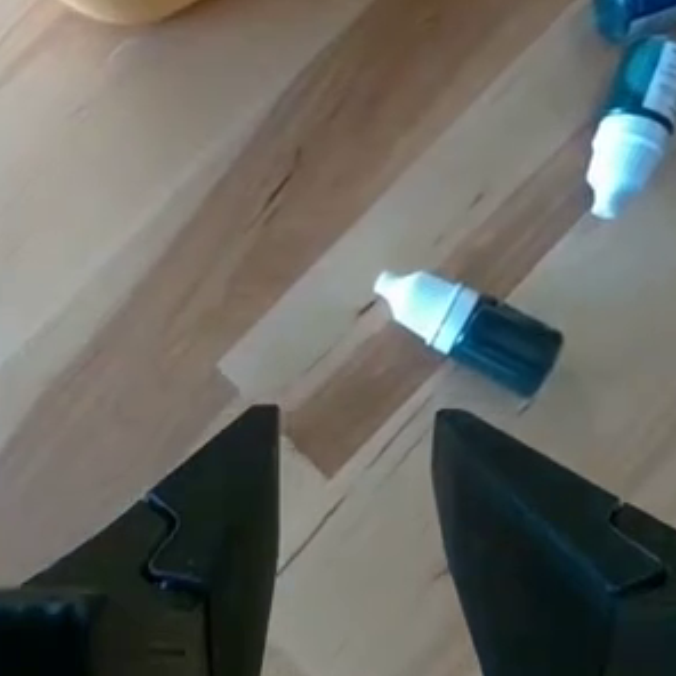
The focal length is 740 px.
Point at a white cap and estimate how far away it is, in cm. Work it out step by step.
Position in the image: (428, 300)
Endpoints: (380, 279), (464, 325)
Size in the image = √((464 - 380)² + (325 - 279)²) = 96 px
Physical size ≈ 2.6 cm
Depth = focal length × physical size / size in the image = 740 × 2.6 / 96 = 20.0 cm
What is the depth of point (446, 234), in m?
0.205
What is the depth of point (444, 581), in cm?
19.0
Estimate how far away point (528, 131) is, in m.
0.207
